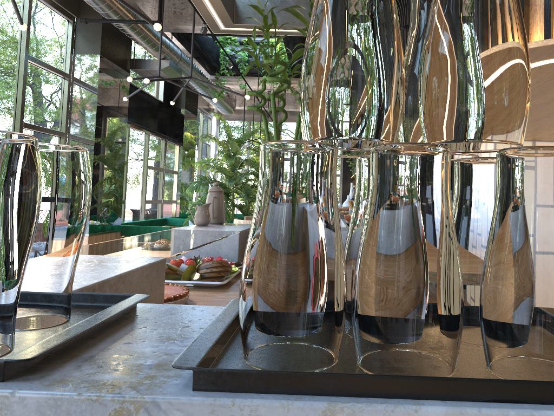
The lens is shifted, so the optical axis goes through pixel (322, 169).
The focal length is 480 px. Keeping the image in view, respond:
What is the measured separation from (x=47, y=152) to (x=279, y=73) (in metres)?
2.07

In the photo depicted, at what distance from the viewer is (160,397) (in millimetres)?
371

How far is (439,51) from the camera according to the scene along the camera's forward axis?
0.44 m

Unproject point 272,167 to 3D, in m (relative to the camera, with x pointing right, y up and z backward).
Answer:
(-0.05, 0.00, -0.45)

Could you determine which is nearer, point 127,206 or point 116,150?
point 116,150

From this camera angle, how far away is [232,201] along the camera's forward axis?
430 inches

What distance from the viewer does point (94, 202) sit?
264 inches

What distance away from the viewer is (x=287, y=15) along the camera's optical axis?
268cm

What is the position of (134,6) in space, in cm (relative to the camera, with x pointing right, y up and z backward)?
(-242, 210, -618)

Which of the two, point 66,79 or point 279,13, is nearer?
point 279,13

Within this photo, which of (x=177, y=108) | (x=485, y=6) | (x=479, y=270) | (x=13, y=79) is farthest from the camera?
(x=177, y=108)

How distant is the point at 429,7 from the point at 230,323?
1.38 ft

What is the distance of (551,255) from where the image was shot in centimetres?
41

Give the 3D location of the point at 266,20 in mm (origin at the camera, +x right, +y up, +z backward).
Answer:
(-264, 692, -2238)

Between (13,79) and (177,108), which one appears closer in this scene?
(13,79)

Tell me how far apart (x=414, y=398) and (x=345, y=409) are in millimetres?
57

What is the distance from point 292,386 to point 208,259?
1.49 m

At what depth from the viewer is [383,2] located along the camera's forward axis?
0.45 metres

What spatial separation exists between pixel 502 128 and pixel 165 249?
44.7 inches

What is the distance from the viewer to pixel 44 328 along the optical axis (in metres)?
0.53

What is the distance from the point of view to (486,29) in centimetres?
43

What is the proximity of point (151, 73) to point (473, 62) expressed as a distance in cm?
823

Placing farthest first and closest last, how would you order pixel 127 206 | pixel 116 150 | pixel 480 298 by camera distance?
pixel 127 206 > pixel 116 150 > pixel 480 298
